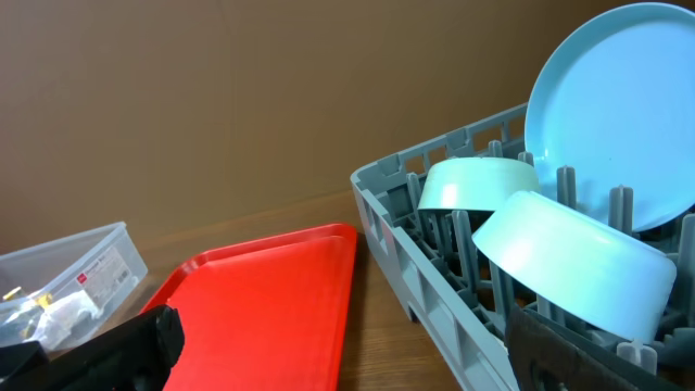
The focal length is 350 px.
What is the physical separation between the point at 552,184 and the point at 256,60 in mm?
454

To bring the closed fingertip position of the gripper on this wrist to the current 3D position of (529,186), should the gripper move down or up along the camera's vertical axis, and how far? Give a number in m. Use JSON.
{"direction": "up", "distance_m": 0.042}

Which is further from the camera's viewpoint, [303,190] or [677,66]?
[303,190]

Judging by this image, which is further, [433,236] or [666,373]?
[433,236]

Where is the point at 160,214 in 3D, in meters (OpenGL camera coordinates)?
(-0.371, -0.041, -0.707)

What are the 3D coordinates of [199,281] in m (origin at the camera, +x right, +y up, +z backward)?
(-0.214, -0.129, -0.519)

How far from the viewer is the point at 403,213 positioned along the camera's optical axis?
45.9cm

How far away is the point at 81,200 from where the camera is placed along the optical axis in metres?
0.71

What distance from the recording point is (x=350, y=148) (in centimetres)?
61.1

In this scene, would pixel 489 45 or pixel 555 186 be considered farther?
pixel 489 45

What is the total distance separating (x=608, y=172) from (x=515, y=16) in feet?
0.98

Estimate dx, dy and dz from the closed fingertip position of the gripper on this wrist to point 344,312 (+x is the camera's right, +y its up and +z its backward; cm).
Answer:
(0.1, -8.6, -26.6)

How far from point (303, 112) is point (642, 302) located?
1.651ft

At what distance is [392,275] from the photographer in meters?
0.36

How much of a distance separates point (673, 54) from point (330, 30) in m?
0.41

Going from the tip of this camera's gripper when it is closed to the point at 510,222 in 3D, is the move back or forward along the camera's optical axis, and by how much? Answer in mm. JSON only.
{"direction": "forward", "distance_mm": 134}

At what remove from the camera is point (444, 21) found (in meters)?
0.51

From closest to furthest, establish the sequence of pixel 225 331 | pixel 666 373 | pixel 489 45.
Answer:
pixel 666 373, pixel 225 331, pixel 489 45

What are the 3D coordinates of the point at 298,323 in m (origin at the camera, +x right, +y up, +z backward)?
(-0.049, -0.138, -0.377)

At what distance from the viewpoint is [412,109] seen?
0.57 meters

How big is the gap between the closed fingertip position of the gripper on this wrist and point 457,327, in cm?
13.2

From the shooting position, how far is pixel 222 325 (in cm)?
41.3

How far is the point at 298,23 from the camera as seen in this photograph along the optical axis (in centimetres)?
53.0

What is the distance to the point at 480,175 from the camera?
0.30 meters

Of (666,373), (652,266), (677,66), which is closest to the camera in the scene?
(652,266)

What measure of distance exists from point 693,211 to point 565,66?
17.2cm

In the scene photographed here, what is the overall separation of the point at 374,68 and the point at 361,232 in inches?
10.11
